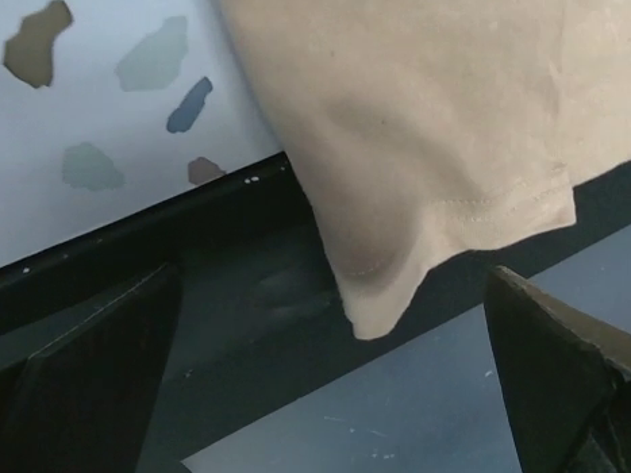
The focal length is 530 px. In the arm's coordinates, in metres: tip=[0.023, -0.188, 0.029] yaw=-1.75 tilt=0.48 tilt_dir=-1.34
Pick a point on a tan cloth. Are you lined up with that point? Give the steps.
Tan cloth: pixel (469, 34)
Where the gripper would land: (304, 229)
Error right in the picture ≈ 0.054 m
Error up in the picture ≈ 0.054 m
Picture right, in the arm's axes = (cos(yaw), sin(yaw)) = (cos(-1.75), sin(-1.75)) = (-0.178, -0.984)
Picture up, in the arm's axes = (-sin(yaw), cos(yaw)) = (0.984, -0.178)
Move = error right · picture right + error up · picture up = 0.054 · (-0.178, -0.984) + 0.054 · (0.984, -0.178) = (0.044, -0.063) m
Target = tip + move = (0.023, -0.188) + (0.044, -0.063) = (0.067, -0.251) m
Length of the move = √(0.044² + (-0.063)²) = 0.077 m
Lined up (within 0.02 m)? 0.077 ≥ 0.02, so no
